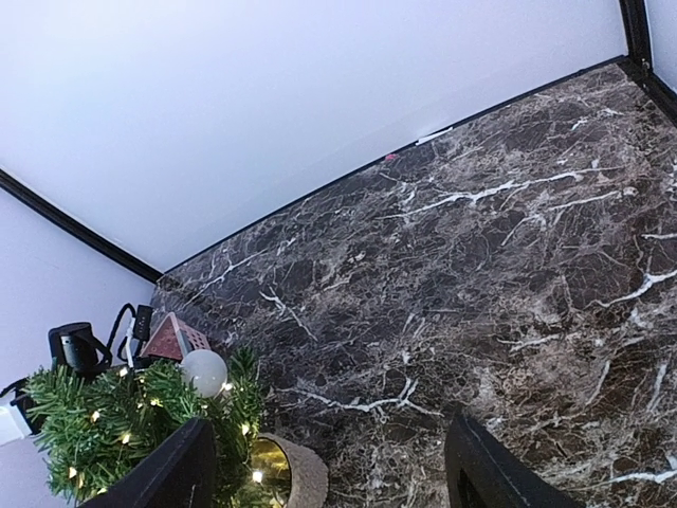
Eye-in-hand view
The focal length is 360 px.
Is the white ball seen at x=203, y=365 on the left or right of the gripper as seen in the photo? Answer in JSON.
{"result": "left"}
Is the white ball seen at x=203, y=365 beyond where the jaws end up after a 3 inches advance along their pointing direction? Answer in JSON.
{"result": true}
